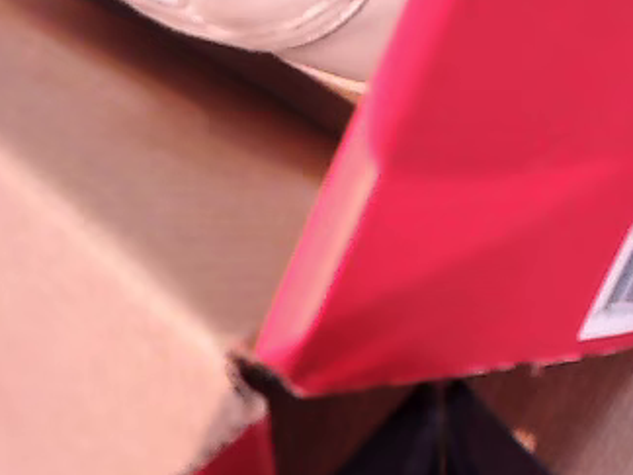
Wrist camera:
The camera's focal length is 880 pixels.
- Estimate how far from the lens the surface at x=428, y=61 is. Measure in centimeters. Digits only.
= 7.9
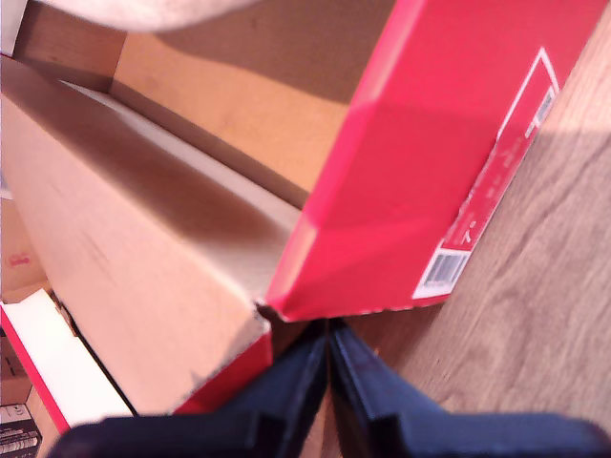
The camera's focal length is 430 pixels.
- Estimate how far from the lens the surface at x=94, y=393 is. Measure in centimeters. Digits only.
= 29.8
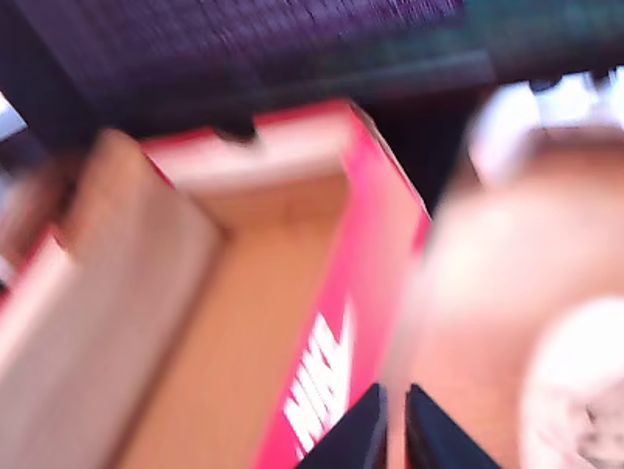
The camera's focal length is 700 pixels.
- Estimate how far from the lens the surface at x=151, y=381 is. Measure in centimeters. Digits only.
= 56.9
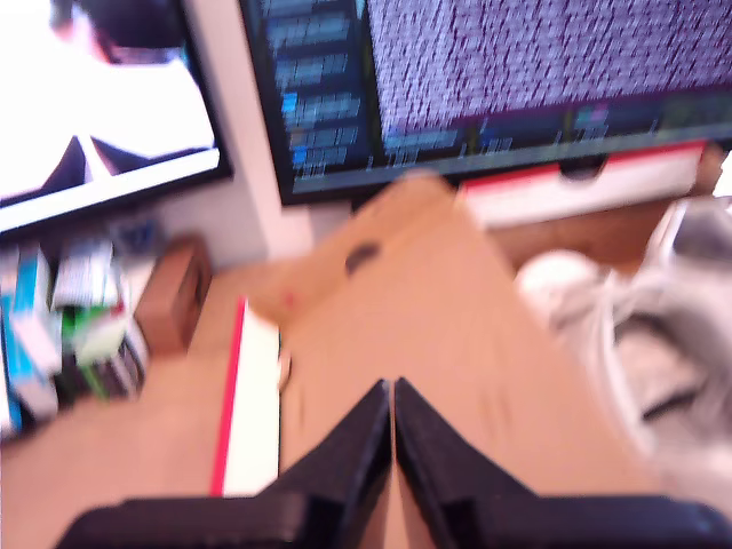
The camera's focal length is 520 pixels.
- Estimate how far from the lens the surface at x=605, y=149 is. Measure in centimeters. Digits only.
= 44.9
